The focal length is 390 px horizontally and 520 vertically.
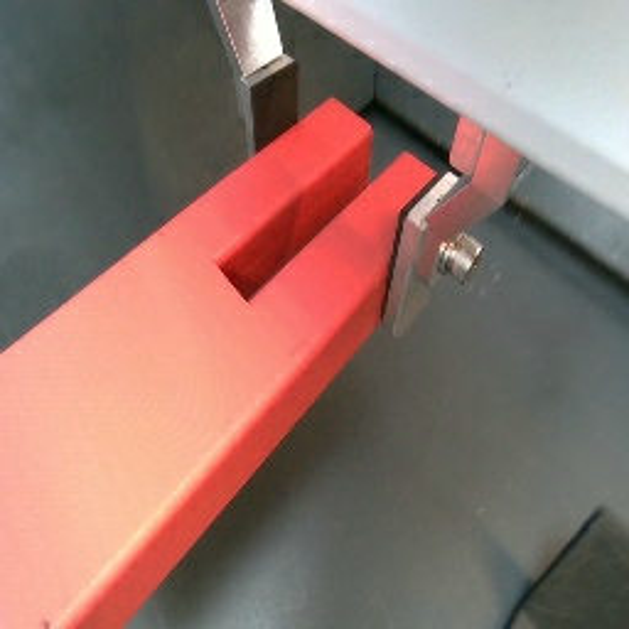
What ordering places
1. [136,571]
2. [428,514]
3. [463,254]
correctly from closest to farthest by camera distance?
1. [136,571]
2. [463,254]
3. [428,514]

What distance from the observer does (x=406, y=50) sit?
7.1cm

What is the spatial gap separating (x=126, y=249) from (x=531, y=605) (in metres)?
0.220

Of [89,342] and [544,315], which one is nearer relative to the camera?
[89,342]

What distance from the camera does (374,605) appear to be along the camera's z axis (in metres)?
0.148

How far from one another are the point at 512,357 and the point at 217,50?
20.8cm

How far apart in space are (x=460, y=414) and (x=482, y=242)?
0.092 meters

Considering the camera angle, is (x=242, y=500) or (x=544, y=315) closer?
(x=242, y=500)

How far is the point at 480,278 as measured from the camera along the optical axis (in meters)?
0.220

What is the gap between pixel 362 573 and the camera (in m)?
0.153

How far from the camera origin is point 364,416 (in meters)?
0.183

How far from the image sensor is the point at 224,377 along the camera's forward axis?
106mm

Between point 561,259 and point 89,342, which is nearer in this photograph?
point 89,342

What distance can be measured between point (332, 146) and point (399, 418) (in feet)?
0.321

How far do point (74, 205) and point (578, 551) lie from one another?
9.56 inches

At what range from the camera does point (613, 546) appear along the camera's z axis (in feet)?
0.409

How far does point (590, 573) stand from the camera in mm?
128

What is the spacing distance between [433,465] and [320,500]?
2.05 inches

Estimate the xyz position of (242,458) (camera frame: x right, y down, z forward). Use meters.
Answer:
(-0.018, 0.029, 0.105)

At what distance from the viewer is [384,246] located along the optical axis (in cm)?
12.8

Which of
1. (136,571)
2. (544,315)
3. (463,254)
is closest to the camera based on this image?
(136,571)

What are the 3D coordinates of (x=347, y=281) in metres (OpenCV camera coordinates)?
(0.013, -0.009, 0.122)

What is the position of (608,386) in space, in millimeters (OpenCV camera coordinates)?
(149, 26, 188)
